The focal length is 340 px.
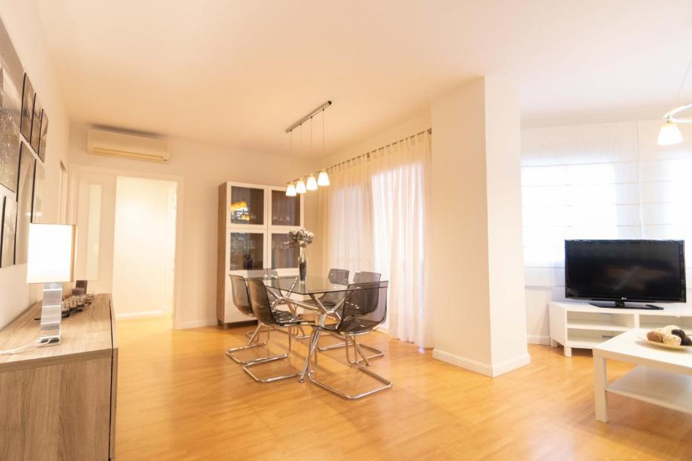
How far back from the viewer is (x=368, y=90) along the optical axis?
340 centimetres

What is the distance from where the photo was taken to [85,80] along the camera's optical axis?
3093mm

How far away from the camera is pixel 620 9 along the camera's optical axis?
228cm

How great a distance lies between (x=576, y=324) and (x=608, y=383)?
863mm

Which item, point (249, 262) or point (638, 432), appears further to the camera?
point (249, 262)

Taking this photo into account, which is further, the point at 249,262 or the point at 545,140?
the point at 249,262

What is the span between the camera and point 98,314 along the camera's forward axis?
6.68 feet

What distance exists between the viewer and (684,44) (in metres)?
2.72

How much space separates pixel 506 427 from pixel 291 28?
3.01 m

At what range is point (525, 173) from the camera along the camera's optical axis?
167 inches

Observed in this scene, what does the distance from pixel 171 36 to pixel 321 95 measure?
4.74 feet

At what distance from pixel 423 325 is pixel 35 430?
132 inches

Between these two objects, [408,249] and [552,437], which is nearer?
[552,437]

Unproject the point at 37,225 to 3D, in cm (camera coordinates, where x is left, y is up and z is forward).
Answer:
(126, 2, 137)

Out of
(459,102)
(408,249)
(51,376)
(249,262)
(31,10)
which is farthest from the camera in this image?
(249,262)

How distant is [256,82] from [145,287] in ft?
13.4

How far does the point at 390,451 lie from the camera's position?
193 centimetres

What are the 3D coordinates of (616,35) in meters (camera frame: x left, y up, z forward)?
(-1.98, 1.43, 2.57)

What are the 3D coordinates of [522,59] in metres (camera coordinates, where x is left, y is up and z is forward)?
(-1.47, 1.43, 2.90)

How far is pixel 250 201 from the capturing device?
198 inches

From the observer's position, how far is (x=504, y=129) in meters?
3.30

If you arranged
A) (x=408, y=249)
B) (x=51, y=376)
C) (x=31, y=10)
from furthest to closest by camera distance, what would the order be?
1. (x=408, y=249)
2. (x=31, y=10)
3. (x=51, y=376)

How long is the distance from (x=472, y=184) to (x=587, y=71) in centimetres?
139
